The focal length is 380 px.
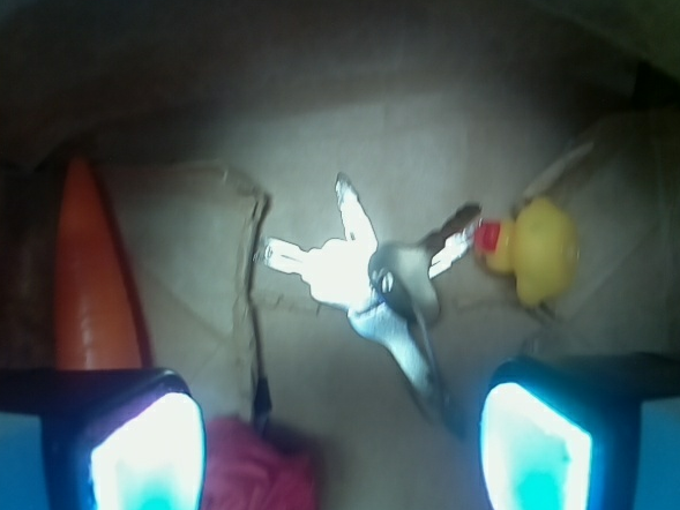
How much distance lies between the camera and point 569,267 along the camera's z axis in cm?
12.1

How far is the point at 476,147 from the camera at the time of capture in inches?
5.58

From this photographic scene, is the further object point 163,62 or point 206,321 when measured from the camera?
point 206,321

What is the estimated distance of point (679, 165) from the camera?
12.4cm

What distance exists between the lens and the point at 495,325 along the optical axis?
142 millimetres

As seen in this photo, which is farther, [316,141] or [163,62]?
[316,141]

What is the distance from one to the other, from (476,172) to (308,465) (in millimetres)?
117

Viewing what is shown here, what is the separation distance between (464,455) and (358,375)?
0.167 feet

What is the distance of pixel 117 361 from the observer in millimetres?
133

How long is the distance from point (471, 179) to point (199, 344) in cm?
12.2

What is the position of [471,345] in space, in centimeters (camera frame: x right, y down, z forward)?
(4.9, 3.4, 14.3)

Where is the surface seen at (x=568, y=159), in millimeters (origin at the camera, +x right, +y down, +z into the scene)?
(73, -30, 120)

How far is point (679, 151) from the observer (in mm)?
122

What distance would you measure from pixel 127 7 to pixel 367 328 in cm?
12.6

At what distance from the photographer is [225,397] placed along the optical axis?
145 millimetres

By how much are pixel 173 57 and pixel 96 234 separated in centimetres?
7.1

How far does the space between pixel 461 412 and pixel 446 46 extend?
0.13 metres

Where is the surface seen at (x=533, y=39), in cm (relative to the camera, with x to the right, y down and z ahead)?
(6.7, -7.4, 12.8)

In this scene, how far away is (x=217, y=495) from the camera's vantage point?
105mm

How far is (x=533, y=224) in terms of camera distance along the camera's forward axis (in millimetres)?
117
